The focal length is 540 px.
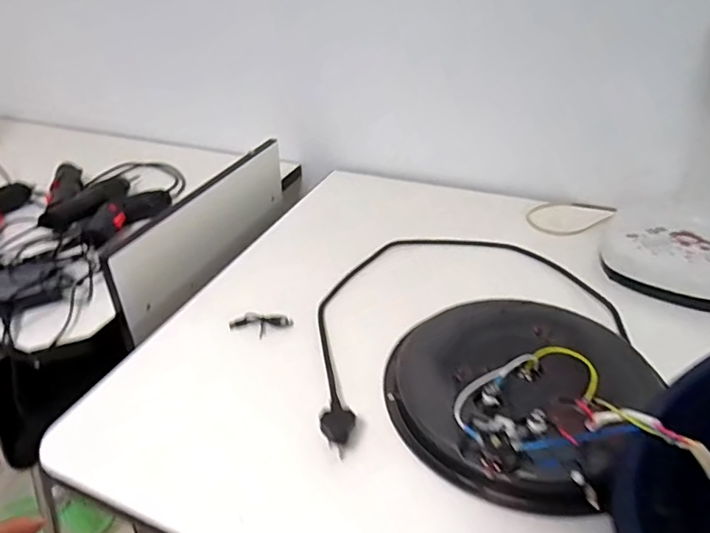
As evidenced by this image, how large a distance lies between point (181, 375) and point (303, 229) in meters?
0.331

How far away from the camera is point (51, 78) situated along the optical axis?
115.6cm

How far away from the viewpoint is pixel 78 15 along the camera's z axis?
109.1cm

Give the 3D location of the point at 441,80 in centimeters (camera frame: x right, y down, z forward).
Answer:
(15.5, -33.7, 99.5)

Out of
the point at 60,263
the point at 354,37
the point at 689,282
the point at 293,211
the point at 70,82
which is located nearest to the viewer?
the point at 689,282

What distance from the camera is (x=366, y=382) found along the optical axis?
54.9 centimetres

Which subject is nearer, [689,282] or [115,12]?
[689,282]

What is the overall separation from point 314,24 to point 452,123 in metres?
0.321

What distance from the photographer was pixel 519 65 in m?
0.898

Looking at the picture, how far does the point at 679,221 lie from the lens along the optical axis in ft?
2.696

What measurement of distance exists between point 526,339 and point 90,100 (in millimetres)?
1084

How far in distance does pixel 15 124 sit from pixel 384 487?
1.182 m

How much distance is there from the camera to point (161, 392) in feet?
1.808

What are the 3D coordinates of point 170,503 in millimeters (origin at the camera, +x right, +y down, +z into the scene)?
(-154, 198, 437)

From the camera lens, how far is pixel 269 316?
62.9cm

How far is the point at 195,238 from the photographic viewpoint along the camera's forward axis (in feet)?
2.422

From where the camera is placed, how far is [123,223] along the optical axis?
2.687ft

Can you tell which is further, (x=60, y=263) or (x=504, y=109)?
(x=504, y=109)

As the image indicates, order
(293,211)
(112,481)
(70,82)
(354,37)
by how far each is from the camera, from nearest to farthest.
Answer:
(112,481) → (293,211) → (354,37) → (70,82)

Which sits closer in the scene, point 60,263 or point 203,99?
point 60,263

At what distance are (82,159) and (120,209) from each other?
525 mm

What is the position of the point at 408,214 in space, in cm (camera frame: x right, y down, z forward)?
(8.3, -8.2, 85.8)

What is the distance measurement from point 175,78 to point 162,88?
41 mm
